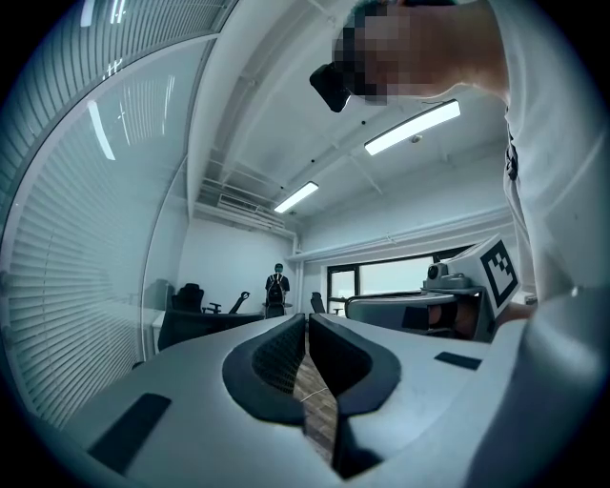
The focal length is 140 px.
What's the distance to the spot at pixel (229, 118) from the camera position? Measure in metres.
1.761 m.

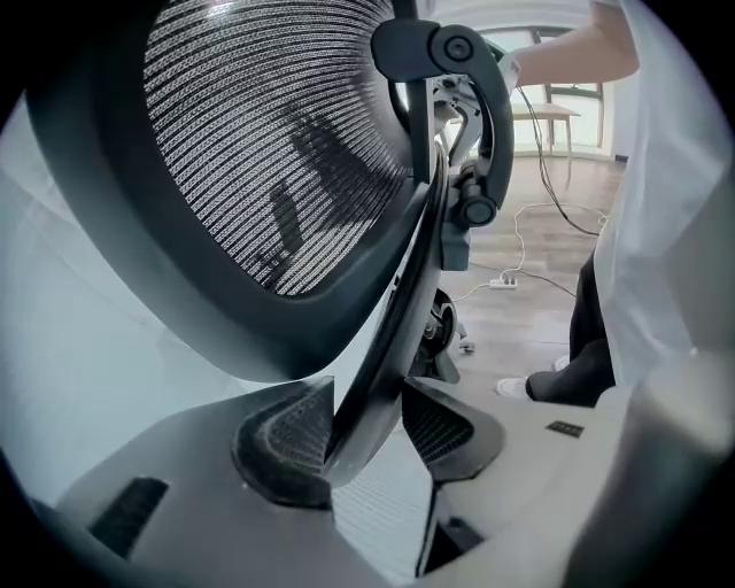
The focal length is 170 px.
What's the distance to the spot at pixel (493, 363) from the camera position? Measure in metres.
0.887 m.

